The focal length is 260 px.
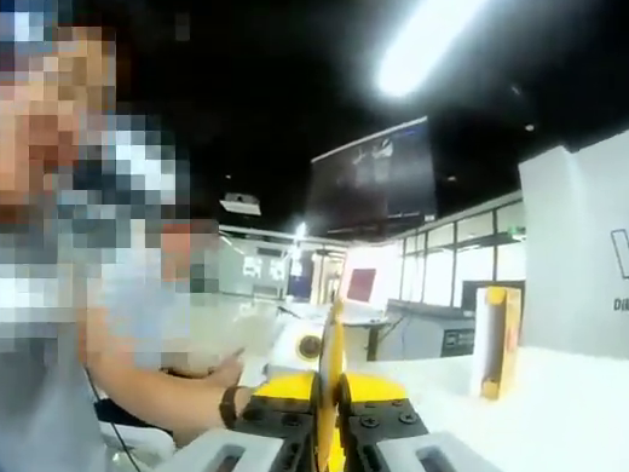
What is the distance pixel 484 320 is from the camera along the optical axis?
42.7cm

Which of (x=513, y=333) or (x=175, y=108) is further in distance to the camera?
(x=175, y=108)

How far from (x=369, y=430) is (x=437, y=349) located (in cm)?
235.9

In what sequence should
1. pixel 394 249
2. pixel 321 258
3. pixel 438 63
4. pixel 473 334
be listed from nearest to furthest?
pixel 394 249, pixel 438 63, pixel 473 334, pixel 321 258

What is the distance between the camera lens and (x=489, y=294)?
436 mm

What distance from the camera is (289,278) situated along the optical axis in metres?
4.765

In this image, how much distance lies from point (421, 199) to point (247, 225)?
4670mm

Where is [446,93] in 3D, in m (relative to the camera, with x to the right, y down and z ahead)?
(1.190, -1.348, 1.859)

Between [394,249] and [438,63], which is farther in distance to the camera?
[438,63]

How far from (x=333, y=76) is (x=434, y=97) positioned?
96.0 cm

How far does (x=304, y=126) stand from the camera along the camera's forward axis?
2.613 metres

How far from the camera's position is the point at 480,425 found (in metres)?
0.263

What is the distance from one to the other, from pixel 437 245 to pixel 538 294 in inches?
97.82

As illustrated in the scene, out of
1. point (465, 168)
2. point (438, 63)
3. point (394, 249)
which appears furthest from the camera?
point (465, 168)

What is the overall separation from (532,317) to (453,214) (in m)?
2.343

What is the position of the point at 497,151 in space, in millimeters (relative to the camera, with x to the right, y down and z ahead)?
(2146, -1050, 2336)

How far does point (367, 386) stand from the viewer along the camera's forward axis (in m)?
0.084

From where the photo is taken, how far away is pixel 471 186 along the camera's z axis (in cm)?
309.4

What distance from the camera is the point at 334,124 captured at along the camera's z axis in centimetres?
254.0

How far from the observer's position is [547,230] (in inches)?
75.83

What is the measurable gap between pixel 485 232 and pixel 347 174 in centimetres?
340.7

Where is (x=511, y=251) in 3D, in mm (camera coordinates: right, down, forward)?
(2694, 166, 2743)

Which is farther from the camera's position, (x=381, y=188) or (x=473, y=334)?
(x=473, y=334)
